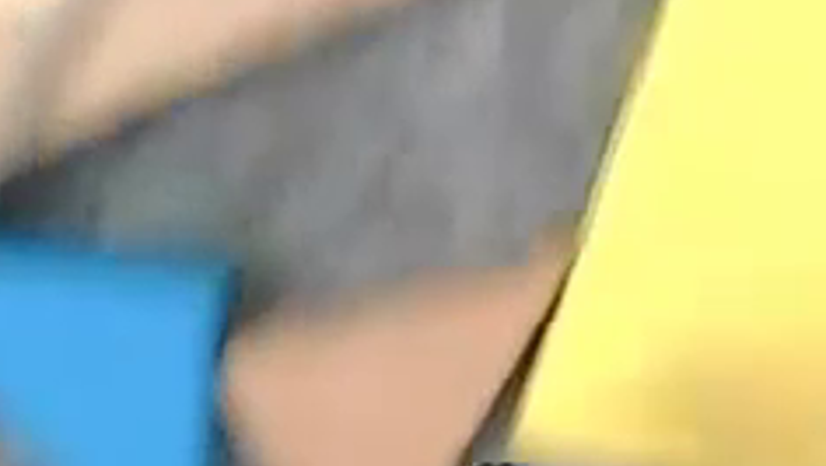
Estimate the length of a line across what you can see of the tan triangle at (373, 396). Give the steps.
Real size ≈ 3.2 cm
Edges: (245, 457), (542, 317)
Size in the image = √((542 - 245)² + (457 - 317)²) = 328 px
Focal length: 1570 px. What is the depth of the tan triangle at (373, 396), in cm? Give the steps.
Depth = focal length · real size / size in the image = 1570 · 3.2 / 328 = 15.3 cm
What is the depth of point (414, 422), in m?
0.154
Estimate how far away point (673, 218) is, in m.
0.149
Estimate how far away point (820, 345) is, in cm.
15.4
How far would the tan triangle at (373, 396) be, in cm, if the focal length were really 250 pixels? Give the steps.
Depth = focal length · real size / size in the image = 250 · 3.2 / 328 = 2.4 cm
